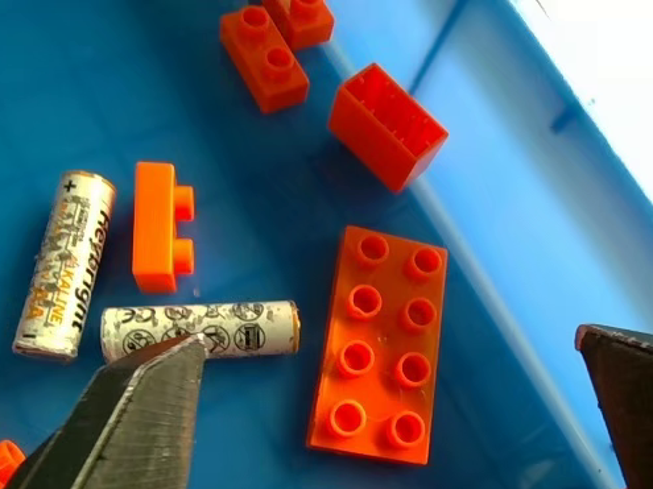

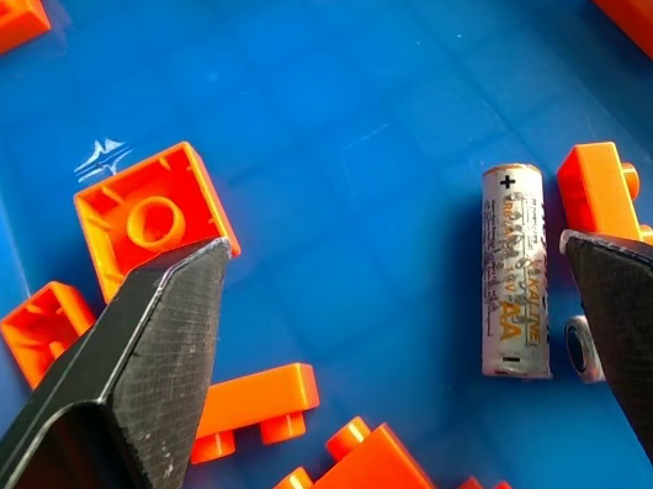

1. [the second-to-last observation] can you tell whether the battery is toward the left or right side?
Left.
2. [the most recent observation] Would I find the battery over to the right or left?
Right.
